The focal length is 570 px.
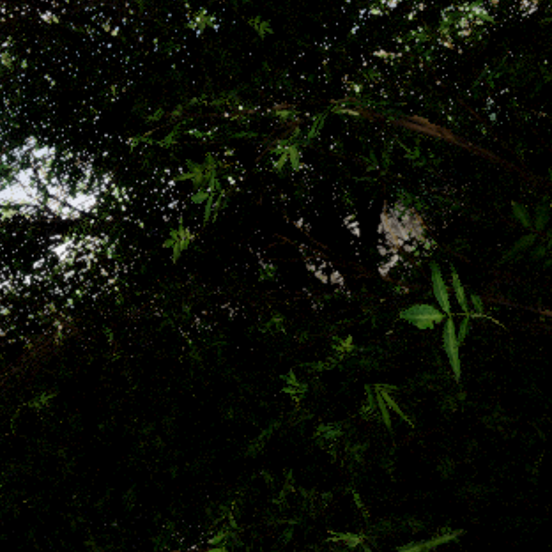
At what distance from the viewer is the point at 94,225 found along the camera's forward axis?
19.0 feet

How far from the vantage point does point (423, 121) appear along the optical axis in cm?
129

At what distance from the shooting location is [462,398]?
132 centimetres

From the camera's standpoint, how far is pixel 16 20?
260cm

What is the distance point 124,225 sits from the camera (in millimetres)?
5176

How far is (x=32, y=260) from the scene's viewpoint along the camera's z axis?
20.4 ft

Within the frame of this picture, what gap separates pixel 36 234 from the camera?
6106 mm

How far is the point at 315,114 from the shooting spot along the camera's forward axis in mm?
1292

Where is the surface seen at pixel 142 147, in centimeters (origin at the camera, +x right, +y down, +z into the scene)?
(-93, -91, 378)

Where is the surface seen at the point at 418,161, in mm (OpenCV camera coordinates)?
(344, -288, 1385)

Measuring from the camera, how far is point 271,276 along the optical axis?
3.27 metres

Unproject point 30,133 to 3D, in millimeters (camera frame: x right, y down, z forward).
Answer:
(-1608, -942, 3496)
